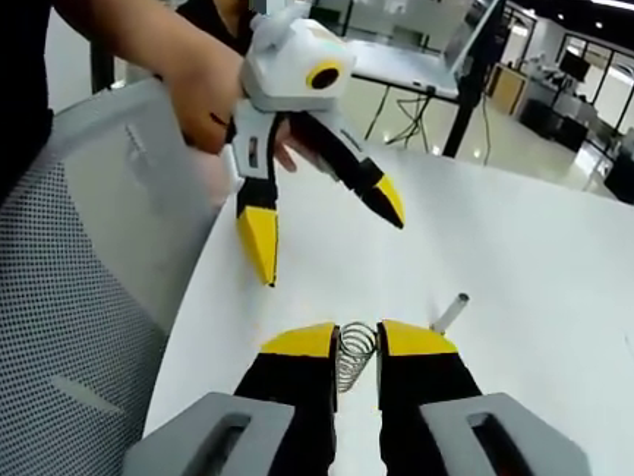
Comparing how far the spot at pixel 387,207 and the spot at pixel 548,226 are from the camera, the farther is the spot at pixel 548,226.
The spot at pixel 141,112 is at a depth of 23.5 centimetres.
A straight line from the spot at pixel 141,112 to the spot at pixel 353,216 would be 27.5 centimetres long.
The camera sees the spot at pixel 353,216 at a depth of 39.3 centimetres.
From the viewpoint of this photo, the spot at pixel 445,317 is 25.6 centimetres away.
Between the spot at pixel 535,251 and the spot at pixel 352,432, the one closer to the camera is the spot at pixel 352,432.
